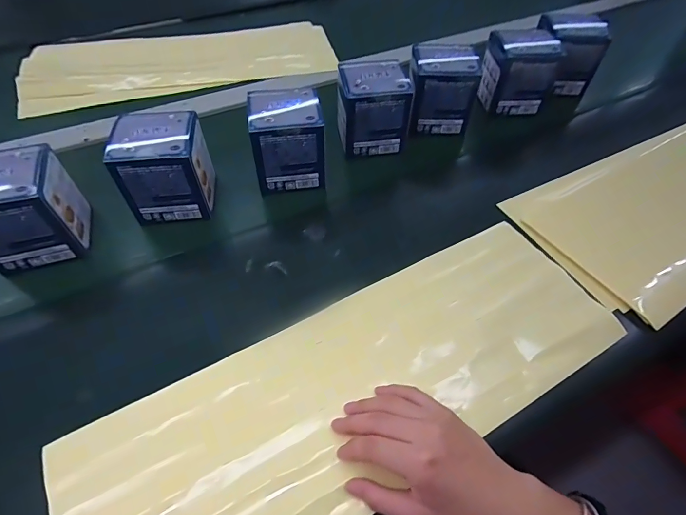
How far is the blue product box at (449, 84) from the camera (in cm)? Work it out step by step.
Endpoints: (445, 44), (445, 135)
Real size ≈ 12.7 cm
Size in the image = 135 - 44 = 91 px
Focal length ≈ 390 px
Distance from the camera = focal length · real size / size in the image = 390 · 12.7 / 91 = 54.4 cm
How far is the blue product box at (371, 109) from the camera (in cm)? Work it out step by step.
Endpoints: (375, 61), (375, 155)
Real size ≈ 12.4 cm
Size in the image = 155 - 61 = 94 px
Distance from the camera = focal length · real size / size in the image = 390 · 12.4 / 94 = 51.4 cm
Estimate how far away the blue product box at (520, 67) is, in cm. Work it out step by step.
Endpoints: (520, 29), (520, 115)
Real size ≈ 12.6 cm
Size in the image = 115 - 29 = 86 px
Distance from the camera = focal length · real size / size in the image = 390 · 12.6 / 86 = 57.1 cm
